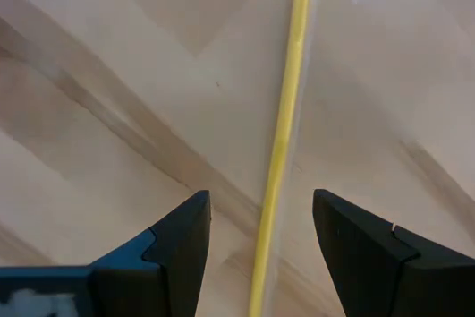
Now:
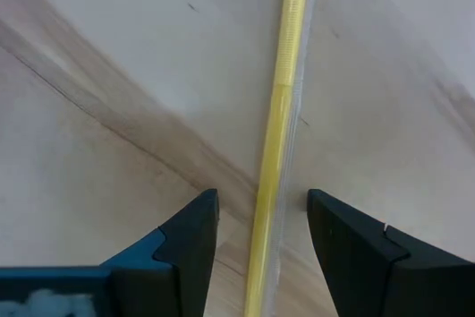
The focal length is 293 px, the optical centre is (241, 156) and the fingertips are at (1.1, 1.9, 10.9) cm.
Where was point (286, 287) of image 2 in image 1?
[284, 289]
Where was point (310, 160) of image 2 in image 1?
[302, 194]
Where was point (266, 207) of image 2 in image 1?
[268, 219]
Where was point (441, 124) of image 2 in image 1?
[402, 171]
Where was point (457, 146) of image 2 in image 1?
[416, 188]
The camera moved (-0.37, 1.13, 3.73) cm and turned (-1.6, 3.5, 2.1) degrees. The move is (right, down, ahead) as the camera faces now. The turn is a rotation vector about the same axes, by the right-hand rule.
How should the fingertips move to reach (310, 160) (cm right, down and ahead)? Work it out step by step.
Same point in image 1: (302, 194)
Lens distortion: small
Without the rotation = (302, 194) rotated by (1.6, -3.5, -2.1) degrees = (285, 183)
Disparity in x = 285 - 310 = -25 px
Pixels from centre = 285 - 241 = 44 px
Depth = (focal length * move right - pixels from centre * move ahead) / disparity = (293 * (-0.37) - 44 * 3.73) / (-25) = (-108.41 - 164.12) / (-25) = -272.53 / (-25) = 10.9 cm
Right of the camera = (x - centre x) * depth / focal length = (310 - 241) * 10.9 / 293 = 2.6 cm
Down from the camera = (y - centre y) * depth / focal length = (160 - 156) * 10.9 / 293 = 0.1 cm
Offset = (right, down, depth) - fingertips = (2.6, 0.1, 10.9) - (1.1, 1.9, 10.9) = (1.5, -1.8, 0.0) cm
Between the fingers? maybe
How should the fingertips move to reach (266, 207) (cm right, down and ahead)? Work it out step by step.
Same point in image 1: (268, 219)
Lens distortion: small, but the shift is too small to rely on once the turn is undone
Depth by eye: about 10.6 cm
Right of the camera = (x - centre x) * depth / focal length = (266 - 241) * 10.6 / 293 = 0.9 cm
Down from the camera = (y - centre y) * depth / focal length = (207 - 156) * 10.6 / 293 = 1.8 cm
Offset = (right, down, depth) - fingertips = (0.9, 1.8, 10.6) - (1.1, 1.9, 10.9) = (-0.2, -0.1, -0.3) cm
Between the fingers? yes
